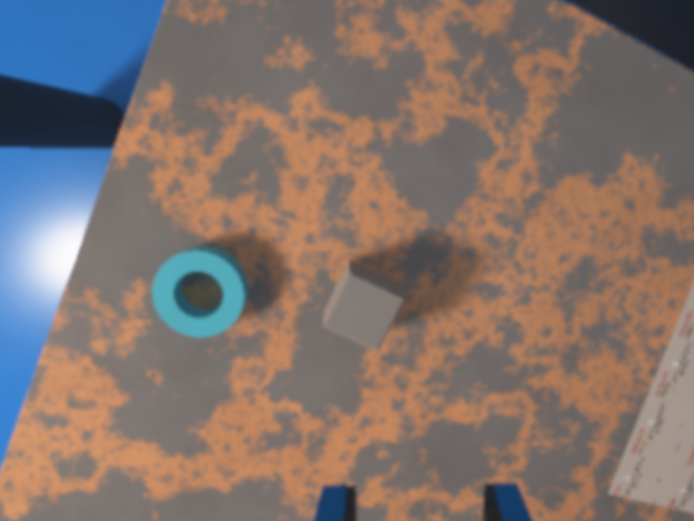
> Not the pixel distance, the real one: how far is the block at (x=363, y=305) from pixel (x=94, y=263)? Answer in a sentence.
Between the block at (x=363, y=305) and pixel (x=94, y=263), the distance is 0.186 meters.
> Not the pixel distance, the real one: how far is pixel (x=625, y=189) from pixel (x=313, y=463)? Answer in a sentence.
Between pixel (x=625, y=189) and pixel (x=313, y=463), the distance is 0.308 meters.
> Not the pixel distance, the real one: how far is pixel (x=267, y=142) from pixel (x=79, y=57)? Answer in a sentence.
Between pixel (x=267, y=142) and pixel (x=79, y=57), the distance is 0.798 meters.
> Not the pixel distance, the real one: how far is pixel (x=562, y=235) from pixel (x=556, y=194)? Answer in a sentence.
Between pixel (x=562, y=235) and pixel (x=556, y=194), the distance is 0.031 meters.
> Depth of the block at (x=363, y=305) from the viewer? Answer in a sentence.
Along the camera's viewing axis, the block at (x=363, y=305) is 0.349 meters out.
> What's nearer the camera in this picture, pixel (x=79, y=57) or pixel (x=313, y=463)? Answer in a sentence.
Out of pixel (x=79, y=57) and pixel (x=313, y=463), closest to the camera is pixel (x=313, y=463).
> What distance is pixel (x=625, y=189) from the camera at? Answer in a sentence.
Looking through the camera, pixel (x=625, y=189) is about 0.375 meters away.
